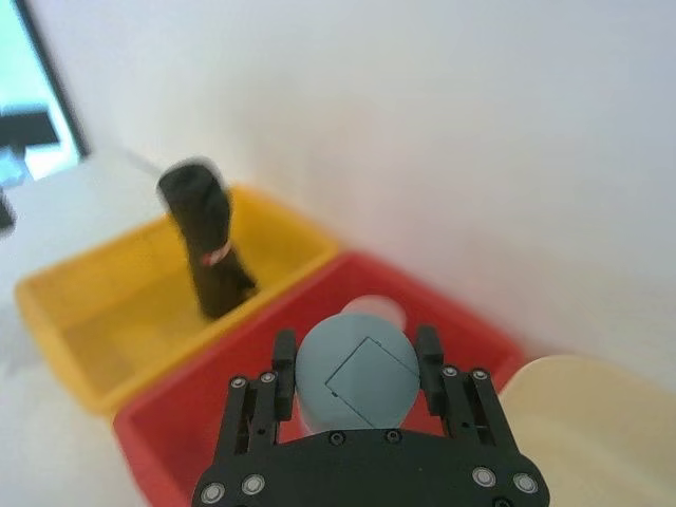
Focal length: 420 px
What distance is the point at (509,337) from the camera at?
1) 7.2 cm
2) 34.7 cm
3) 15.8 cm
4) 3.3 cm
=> 2) 34.7 cm
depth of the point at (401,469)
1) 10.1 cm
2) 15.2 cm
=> 1) 10.1 cm
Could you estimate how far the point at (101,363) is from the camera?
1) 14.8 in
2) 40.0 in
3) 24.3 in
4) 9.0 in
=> 1) 14.8 in
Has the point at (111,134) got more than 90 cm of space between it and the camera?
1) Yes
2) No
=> 2) No
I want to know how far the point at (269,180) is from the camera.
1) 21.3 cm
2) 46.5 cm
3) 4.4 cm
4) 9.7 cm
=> 2) 46.5 cm
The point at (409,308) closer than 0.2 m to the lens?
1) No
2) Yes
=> 1) No
